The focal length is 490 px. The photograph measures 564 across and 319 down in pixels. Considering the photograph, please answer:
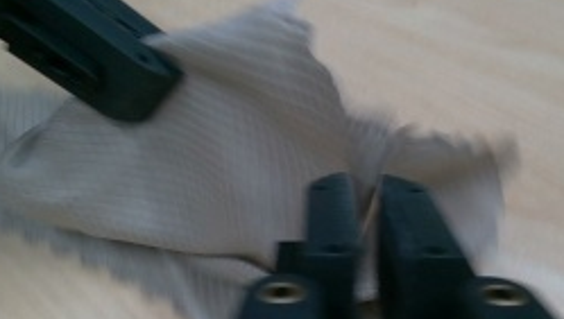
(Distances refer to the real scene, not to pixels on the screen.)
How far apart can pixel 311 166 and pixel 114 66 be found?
5.2 centimetres

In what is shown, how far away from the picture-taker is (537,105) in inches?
8.73

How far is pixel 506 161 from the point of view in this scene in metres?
0.192

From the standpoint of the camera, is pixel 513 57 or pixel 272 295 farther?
pixel 513 57

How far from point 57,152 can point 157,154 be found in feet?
0.159

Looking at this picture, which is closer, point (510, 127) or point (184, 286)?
point (184, 286)

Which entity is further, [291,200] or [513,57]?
[513,57]

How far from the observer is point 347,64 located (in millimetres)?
249

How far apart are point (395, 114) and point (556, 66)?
92 millimetres

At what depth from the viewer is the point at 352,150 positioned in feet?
0.378

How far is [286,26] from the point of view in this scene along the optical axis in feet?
0.366

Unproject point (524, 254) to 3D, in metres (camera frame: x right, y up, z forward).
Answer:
(0.088, -0.034, 0.170)

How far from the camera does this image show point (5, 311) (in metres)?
0.169

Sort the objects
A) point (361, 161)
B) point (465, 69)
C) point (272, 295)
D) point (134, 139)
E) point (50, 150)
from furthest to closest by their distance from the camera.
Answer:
point (465, 69)
point (50, 150)
point (134, 139)
point (361, 161)
point (272, 295)

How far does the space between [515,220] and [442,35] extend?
0.121 meters

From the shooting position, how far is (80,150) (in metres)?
0.170

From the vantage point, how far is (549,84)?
231 millimetres

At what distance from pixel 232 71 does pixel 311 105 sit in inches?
0.81

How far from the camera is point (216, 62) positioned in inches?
4.76

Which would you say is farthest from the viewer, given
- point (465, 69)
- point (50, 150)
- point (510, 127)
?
point (465, 69)

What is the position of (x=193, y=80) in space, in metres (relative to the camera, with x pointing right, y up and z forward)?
(-0.022, 0.020, 0.130)

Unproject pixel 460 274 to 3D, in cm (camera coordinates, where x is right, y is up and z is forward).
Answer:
(2.6, -1.7, 7.0)

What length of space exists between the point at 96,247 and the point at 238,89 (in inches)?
3.78
